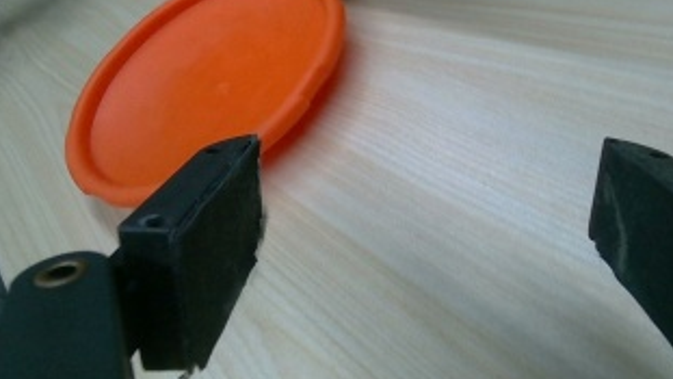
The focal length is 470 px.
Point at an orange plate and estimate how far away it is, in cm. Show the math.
Position in the image: (213, 74)
Endpoints: (67, 137), (343, 19)
Span in pixels = √((343 - 67)² + (137 - 19)²) = 300 px
Real span ≈ 14.6 cm
Depth = focal length × real span / span in pixels = 470 × 14.6 / 300 = 22.9 cm
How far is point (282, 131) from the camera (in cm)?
18.6
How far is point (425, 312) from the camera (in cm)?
13.7
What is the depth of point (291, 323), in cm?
15.1
